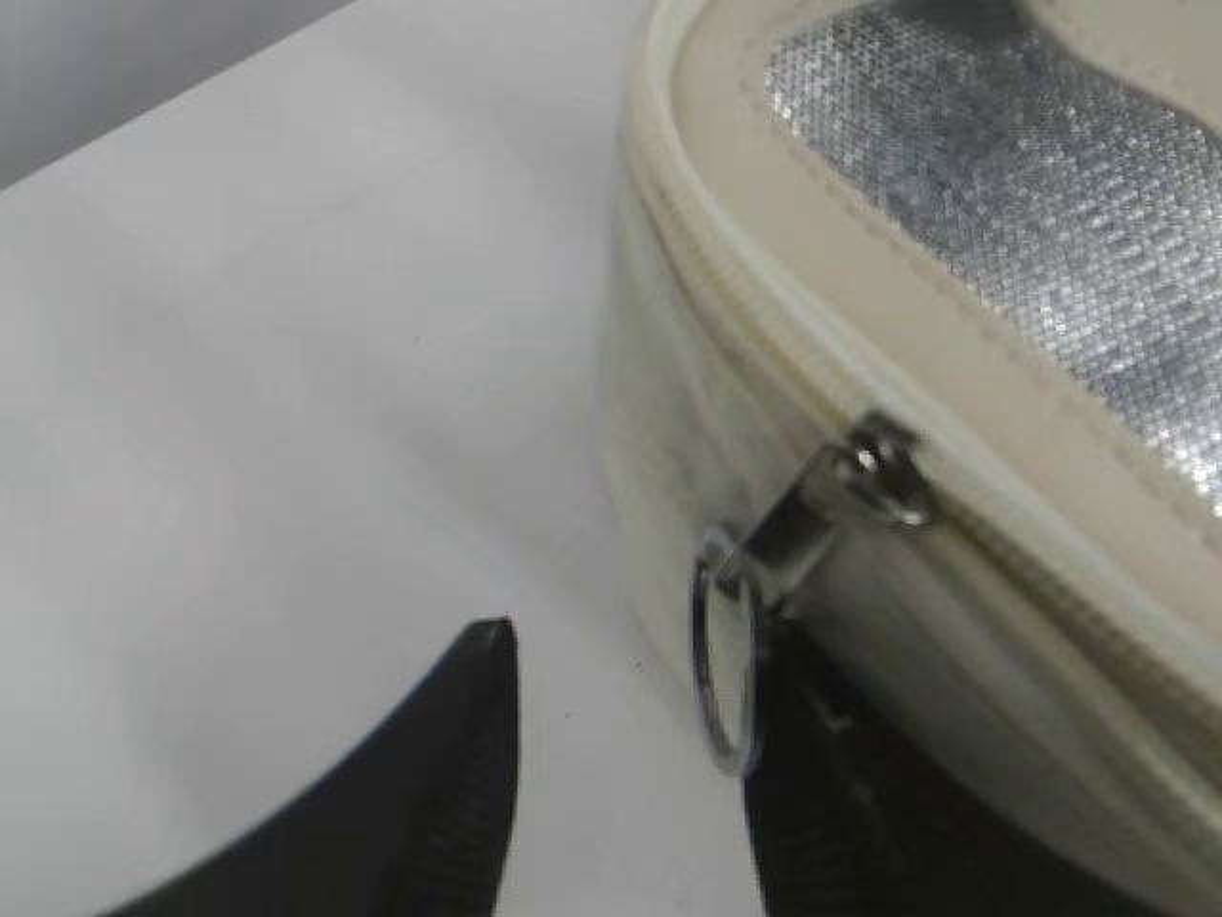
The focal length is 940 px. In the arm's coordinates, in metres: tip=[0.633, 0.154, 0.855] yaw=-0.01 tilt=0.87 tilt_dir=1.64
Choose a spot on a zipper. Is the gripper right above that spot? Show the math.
Zipper: pixel (764, 318)
Where the gripper would land: (664, 787)
Error right in the picture ≈ 0.017 m
Error up in the picture ≈ 0.026 m
Picture right, in the arm's axes = (cos(yaw), sin(yaw)) = (cos(-0.01), sin(-0.01)) = (1.000, -0.010)
Picture up, in the arm's axes = (-sin(yaw), cos(yaw)) = (0.010, 1.000)
Move = error right · picture right + error up · picture up = 0.017 · (1.000, -0.010) + 0.026 · (0.010, 1.000) = (0.017, 0.026) m
Target = tip + move = (0.633, 0.154) + (0.017, 0.026) = (0.650, 0.180) m
Length of the move = √(0.017² + 0.026²) = 0.031 m
Lined up (within 0.02 m)? 0.031 ≥ 0.02, so no
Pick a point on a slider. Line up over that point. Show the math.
Slider: pixel (883, 474)
Where the gripper would land: (664, 787)
Error right in the picture ≈ 0.027 m
Error up in the picture ≈ 0.009 m
Picture right, in the arm's axes = (cos(yaw), sin(yaw)) = (cos(-0.01), sin(-0.01)) = (1.000, -0.010)
Picture up, in the arm's axes = (-sin(yaw), cos(yaw)) = (0.010, 1.000)
Move = error right · picture right + error up · picture up = 0.027 · (1.000, -0.010) + 0.009 · (0.010, 1.000) = (0.027, 0.009) m
Target = tip + move = (0.633, 0.154) + (0.027, 0.009) = (0.660, 0.163) m
Length of the move = √(0.027² + 0.009²) = 0.028 m
Lined up before moving (within 0.02 m)? 0.028 ≥ 0.02, so no
